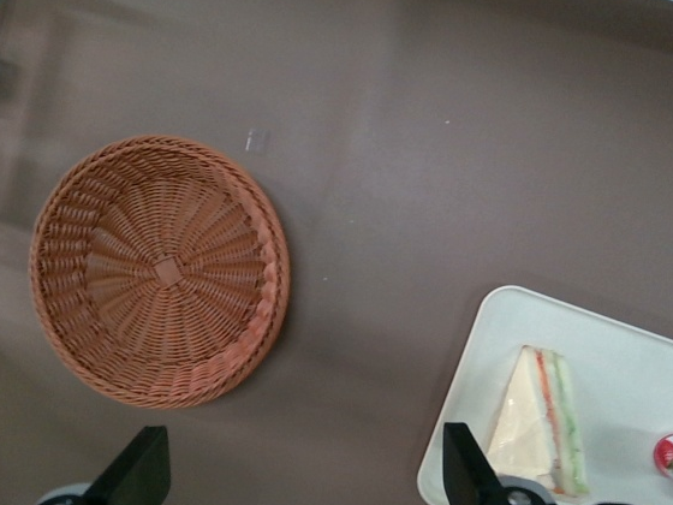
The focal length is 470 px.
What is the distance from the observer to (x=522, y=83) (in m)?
0.511

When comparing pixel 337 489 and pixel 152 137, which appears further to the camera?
pixel 337 489

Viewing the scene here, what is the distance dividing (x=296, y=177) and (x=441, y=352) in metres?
0.258

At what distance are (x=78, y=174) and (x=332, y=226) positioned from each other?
283 mm

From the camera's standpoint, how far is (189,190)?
1.762 feet

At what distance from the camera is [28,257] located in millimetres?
573

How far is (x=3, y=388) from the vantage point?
57.8 centimetres

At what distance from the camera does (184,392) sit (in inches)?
19.74

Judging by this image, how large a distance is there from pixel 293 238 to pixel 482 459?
432mm

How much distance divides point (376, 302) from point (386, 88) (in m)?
0.241

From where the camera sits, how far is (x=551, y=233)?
1.670 ft

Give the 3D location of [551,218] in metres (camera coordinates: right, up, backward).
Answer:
(0.235, 0.037, -0.509)

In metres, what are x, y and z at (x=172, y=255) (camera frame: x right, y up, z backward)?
(-0.189, -0.004, -0.537)

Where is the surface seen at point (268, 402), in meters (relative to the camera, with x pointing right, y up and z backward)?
(-0.079, -0.175, -0.542)

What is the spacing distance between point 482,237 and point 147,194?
38.6 centimetres

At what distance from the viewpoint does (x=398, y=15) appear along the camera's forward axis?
524 millimetres

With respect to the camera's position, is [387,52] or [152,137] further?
[387,52]

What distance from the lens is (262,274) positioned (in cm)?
52.3

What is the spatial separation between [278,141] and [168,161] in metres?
0.123

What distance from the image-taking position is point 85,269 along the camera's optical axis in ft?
1.813
